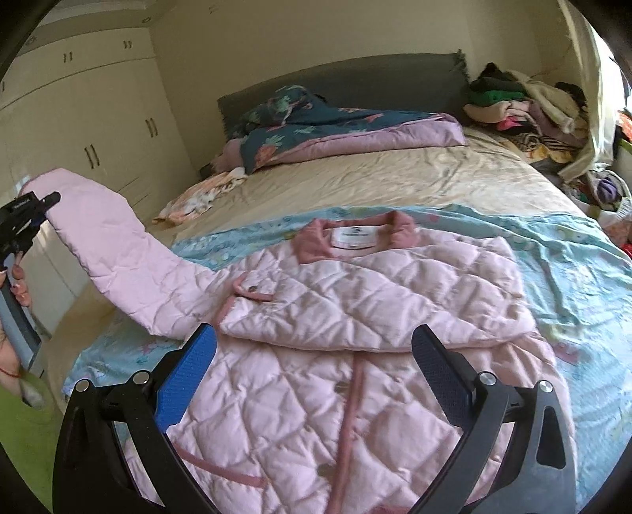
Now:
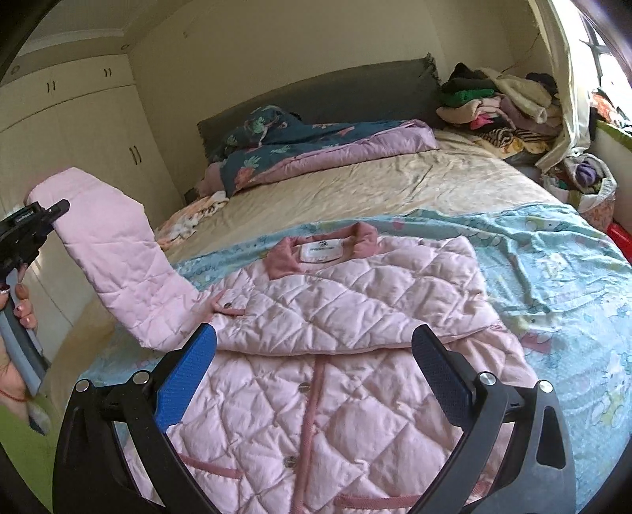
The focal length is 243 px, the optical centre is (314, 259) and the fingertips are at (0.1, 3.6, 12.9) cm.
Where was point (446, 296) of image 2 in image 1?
[491, 298]
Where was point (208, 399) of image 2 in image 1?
[228, 395]
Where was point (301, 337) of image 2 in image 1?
[340, 331]
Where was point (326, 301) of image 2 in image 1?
[368, 292]
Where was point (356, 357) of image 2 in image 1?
[399, 356]
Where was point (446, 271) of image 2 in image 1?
[489, 272]
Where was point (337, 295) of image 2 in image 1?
[379, 287]
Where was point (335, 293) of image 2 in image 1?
[377, 284]
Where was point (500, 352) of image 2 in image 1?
[538, 359]
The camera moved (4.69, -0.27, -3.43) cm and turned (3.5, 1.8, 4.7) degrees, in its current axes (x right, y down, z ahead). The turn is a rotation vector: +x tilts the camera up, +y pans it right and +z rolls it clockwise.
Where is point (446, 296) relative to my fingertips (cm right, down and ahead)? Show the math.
In image 1: (491, 298)
Lens distortion: too large to triangulate
Depth ≈ 28.5 cm
Right of the camera ≈ 17.6 cm
Down from the camera ≈ 4.9 cm
Offset = (right, down, depth) - fingertips = (17.6, 4.9, 28.5) - (0.1, 3.6, 12.9) = (17.5, 1.3, 15.6) cm
Would closing now pinch that exact spot? no
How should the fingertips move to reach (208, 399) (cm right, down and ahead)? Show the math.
In image 1: (228, 395)
Lens distortion: too large to triangulate
Depth ≈ 27.3 cm
Right of the camera ≈ -14.7 cm
Down from the camera ≈ 19.5 cm
Offset = (right, down, depth) - fingertips = (-14.7, 19.5, 27.3) - (0.1, 3.6, 12.9) = (-14.8, 15.9, 14.4) cm
Would closing now pinch that exact spot? no
